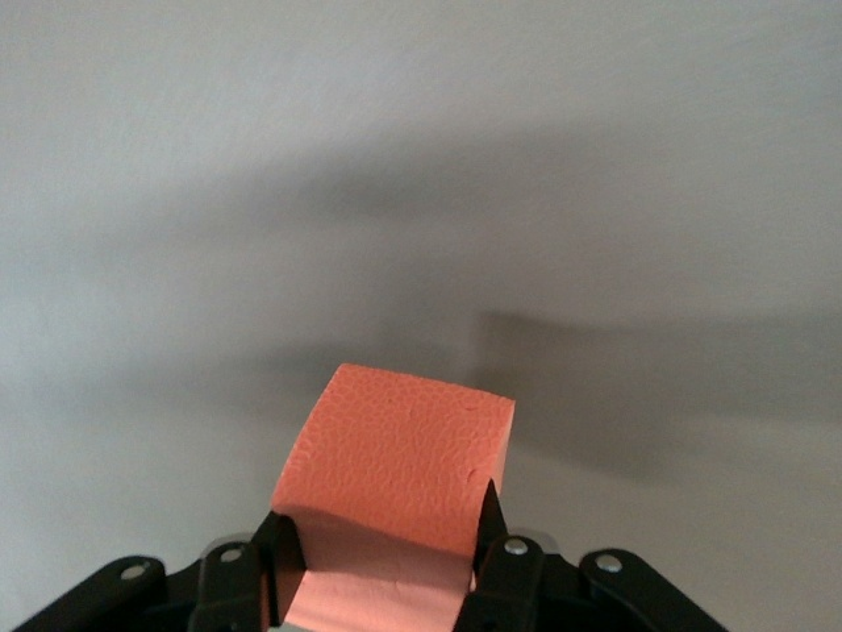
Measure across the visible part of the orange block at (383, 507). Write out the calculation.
Actual span ≈ 5.2 cm
Edge pixels: (278, 484), (477, 528)
Span in the image = √((477 − 278)² + (528 − 484)²) = 204 px
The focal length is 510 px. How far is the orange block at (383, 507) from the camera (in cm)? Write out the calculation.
Distance = focal length × actual span ÷ span in the image = 510 × 5.2 ÷ 204 = 13.0 cm
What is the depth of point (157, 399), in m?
0.325
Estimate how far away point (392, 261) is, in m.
0.229
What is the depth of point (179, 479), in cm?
35.5
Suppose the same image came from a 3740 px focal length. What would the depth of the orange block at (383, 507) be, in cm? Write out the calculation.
Distance = focal length × actual span ÷ span in the image = 3740 × 5.2 ÷ 204 = 95.3 cm
